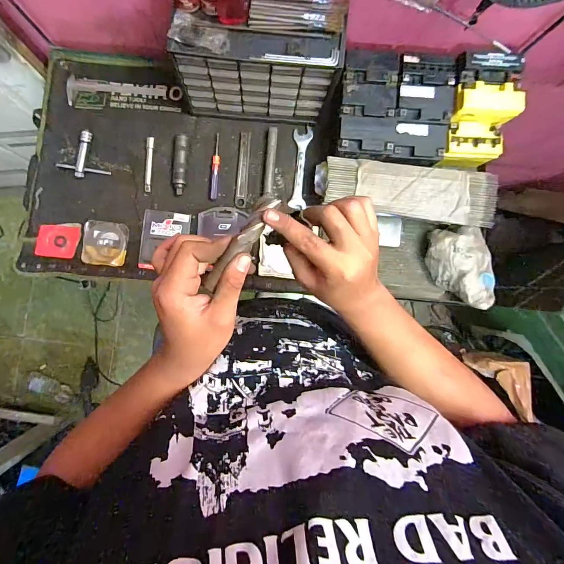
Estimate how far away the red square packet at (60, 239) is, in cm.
73.4
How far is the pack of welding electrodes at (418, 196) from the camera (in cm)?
67.1
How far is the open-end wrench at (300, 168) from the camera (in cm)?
75.3
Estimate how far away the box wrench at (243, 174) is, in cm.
75.3
